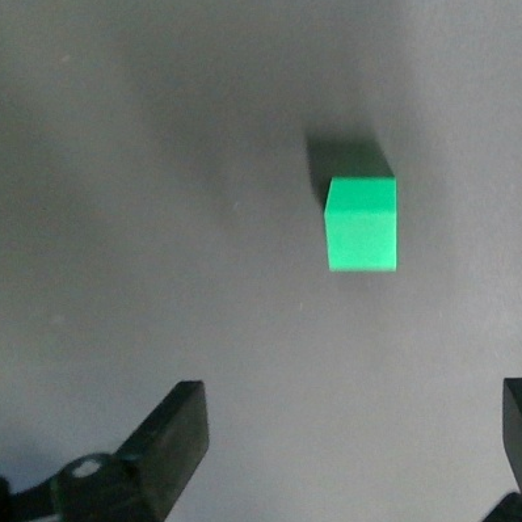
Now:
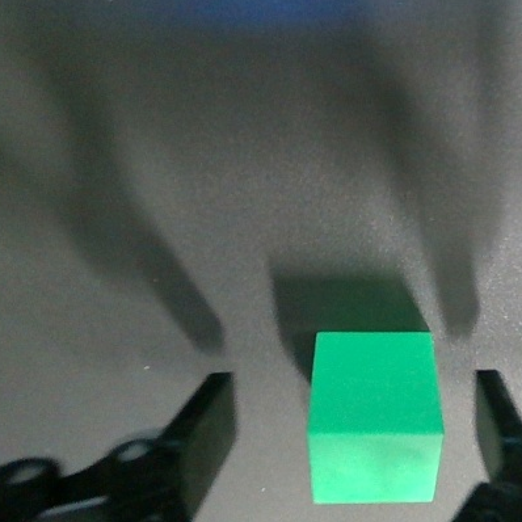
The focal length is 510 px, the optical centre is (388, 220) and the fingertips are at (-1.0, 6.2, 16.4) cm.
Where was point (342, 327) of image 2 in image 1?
[345, 174]
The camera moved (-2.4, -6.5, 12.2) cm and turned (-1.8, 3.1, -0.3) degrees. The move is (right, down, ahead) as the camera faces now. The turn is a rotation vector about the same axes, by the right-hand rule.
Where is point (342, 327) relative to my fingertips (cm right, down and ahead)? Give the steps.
Same point in image 1: (345, 174)
Lens distortion: small
With the camera's turn undone = (345, 174) rotated by (1.8, -3.1, 0.3) degrees = (317, 157)
Disparity in y = 157 - 327 = -170 px
Pixels from centre = 157 - 220 = -63 px
Depth = (focal length * move down - pixels from centre * move ahead) / disparity = (510 * (-6.5) - (-63) * 12.2) / (-170) = (-3315 - (-768.6)) / (-170) = -2546.4 / (-170) = 15.0 cm
Right of the camera = (x - centre x) * depth / focal length = (342 - 388) * 15.0 / 510 = -1.4 cm
Down from the camera = (y - centre y) * depth / focal length = (327 - 220) * 15.0 / 510 = 3.1 cm
Offset = (right, down, depth) - fingertips = (-1.4, 3.1, 15.0) - (-1.0, 6.2, 16.4) = (-0.4, -3.1, -1.4) cm
Between the fingers? no
